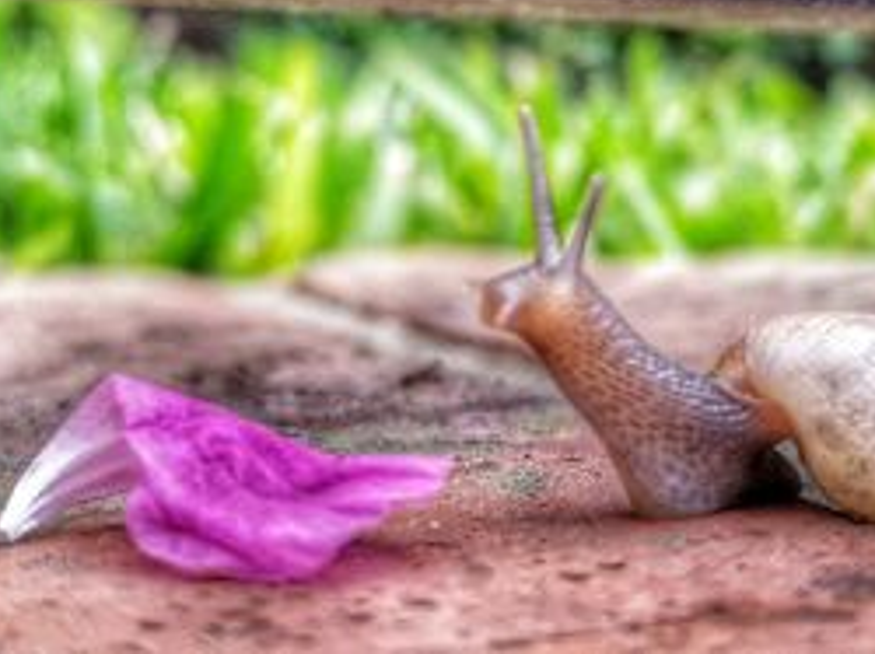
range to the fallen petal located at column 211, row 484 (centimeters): 22.3
